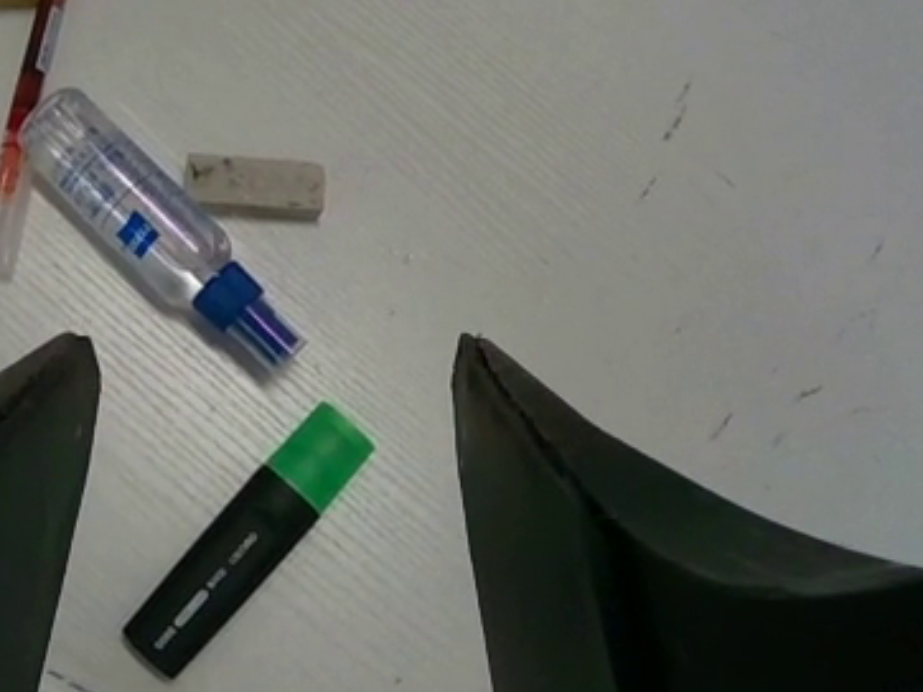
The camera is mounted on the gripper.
**Now find how far the red pen located at (1, 227) is from the grey eraser located at (227, 184). [cm] Roughly is fine. Answer in a sentence.**
The actual distance between the grey eraser located at (227, 184) and the red pen located at (1, 227) is close to 9 cm.

**Width of the green-tip highlighter located at (319, 461) greater than 5 cm? Yes or no?**
No.

**The green-tip highlighter located at (319, 461) — real length, in cm? Roughly is fine. Answer in a sentence.**
Physically, the green-tip highlighter located at (319, 461) is about 10 cm in length.

